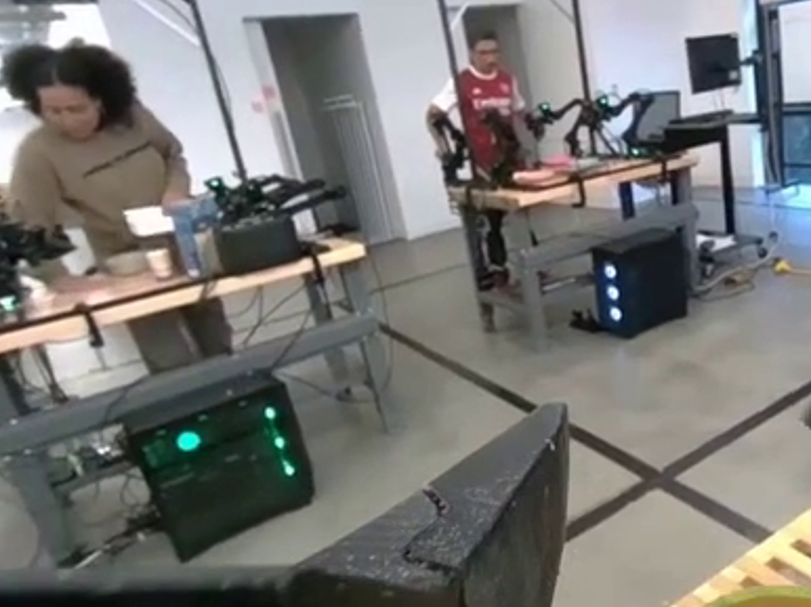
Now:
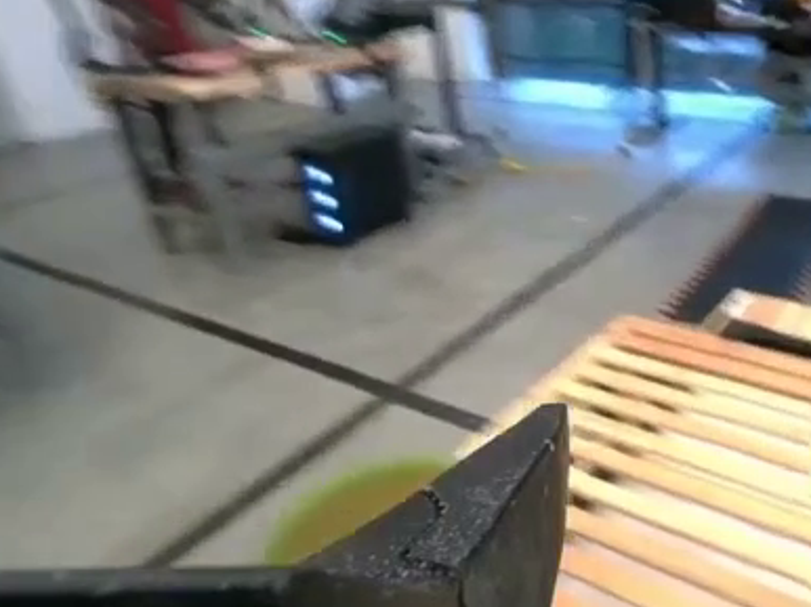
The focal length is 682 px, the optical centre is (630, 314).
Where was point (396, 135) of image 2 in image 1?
[680, 237]
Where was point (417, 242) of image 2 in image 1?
[690, 336]
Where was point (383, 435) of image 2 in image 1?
[646, 518]
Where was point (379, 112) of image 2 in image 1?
[665, 216]
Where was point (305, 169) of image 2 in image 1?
[603, 265]
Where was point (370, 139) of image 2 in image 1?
[656, 241]
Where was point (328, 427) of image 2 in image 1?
[598, 502]
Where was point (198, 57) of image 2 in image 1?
[526, 172]
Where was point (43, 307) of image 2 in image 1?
[396, 369]
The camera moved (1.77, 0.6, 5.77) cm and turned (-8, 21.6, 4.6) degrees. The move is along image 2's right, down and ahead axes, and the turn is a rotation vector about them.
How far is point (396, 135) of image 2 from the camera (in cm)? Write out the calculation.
Match in image 1: (680, 237)
Lens distortion: small
Without the rotation = (680, 237) rotated by (8, -21.6, -4.6) degrees = (403, 138)
Parallax in x = 403 - 396 = 7 px, too small to triangulate
Depth by eye ≈ 339.6 cm
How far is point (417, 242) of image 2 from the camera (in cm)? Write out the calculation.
Match in image 1: (690, 336)
Lens distortion: small
Without the rotation = (690, 336) rotated by (8, -21.6, -4.6) degrees = (424, 244)
Parallax in x = 424 - 417 = 7 px, too small to triangulate
Depth by eye ≈ 343.2 cm
